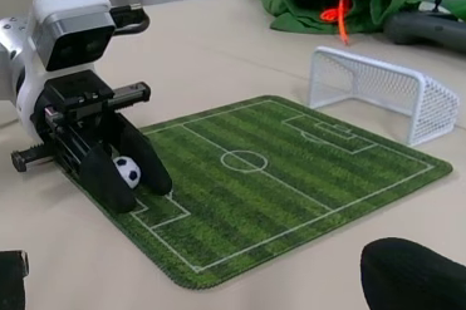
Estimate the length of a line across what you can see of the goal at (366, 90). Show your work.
True span: about 12.9 cm
Opposite edges: (311, 69), (455, 124)
Span in the image = sqrt((455 - 311)^2 + (124 - 69)^2) = 154 px
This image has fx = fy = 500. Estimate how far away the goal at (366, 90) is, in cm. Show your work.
Distance = focal length * true span / span in the image = 500 * 12.9 / 154 = 41.9 cm
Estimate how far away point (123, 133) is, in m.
0.351
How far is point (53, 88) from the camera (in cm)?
33.7
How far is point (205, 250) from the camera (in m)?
0.278
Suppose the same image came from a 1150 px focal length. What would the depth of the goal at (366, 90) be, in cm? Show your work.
Distance = focal length * true span / span in the image = 1150 * 12.9 / 154 = 96.3 cm
